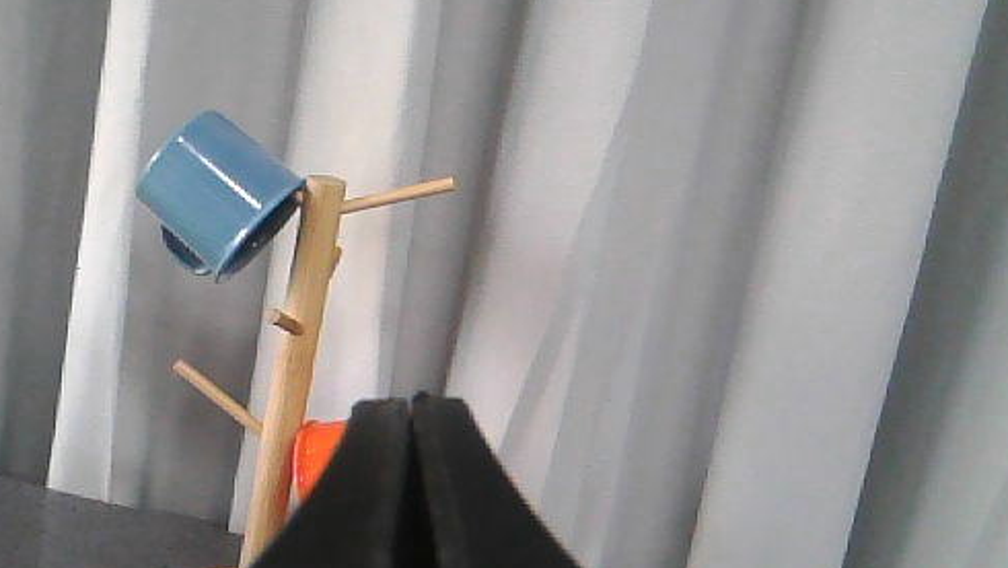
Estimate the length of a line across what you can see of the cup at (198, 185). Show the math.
Physical span ≈ 7.4 cm
Edges: (156, 152), (266, 239)
Span in pixels = sqrt((266 - 156)^2 + (239 - 152)^2) = 140 px
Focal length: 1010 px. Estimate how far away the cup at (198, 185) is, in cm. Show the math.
Distance from the camera = focal length * physical span / span in pixels = 1010 * 7.4 / 140 = 53.4 cm
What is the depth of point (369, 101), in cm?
64.1
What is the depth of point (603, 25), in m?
0.600
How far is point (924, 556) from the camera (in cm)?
65.4
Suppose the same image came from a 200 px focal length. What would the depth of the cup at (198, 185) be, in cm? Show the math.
Distance from the camera = focal length * physical span / span in pixels = 200 * 7.4 / 140 = 10.6 cm
